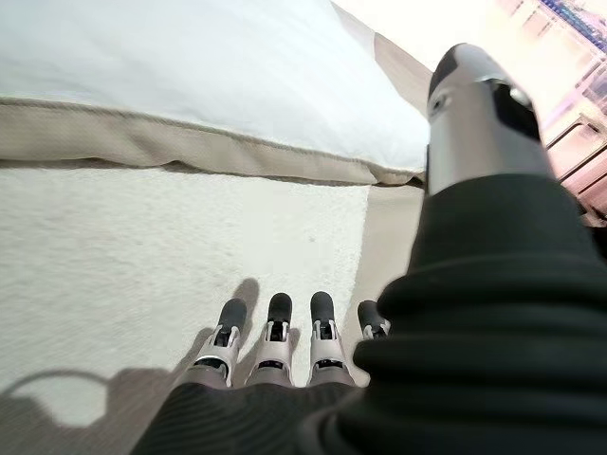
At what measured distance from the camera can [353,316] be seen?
0.759 feet
